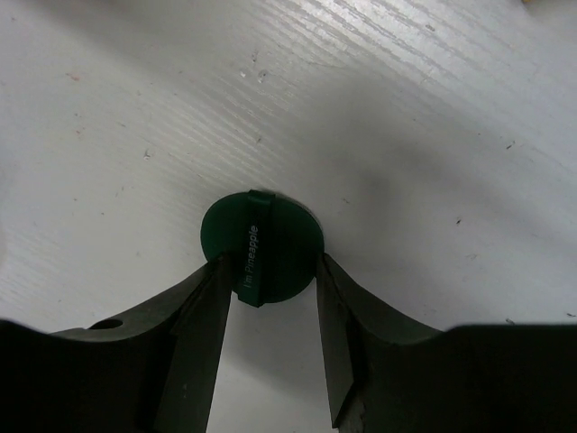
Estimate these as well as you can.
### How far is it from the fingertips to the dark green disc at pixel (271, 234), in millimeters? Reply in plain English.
The distance separating the dark green disc at pixel (271, 234) from the fingertips is 14 millimeters.

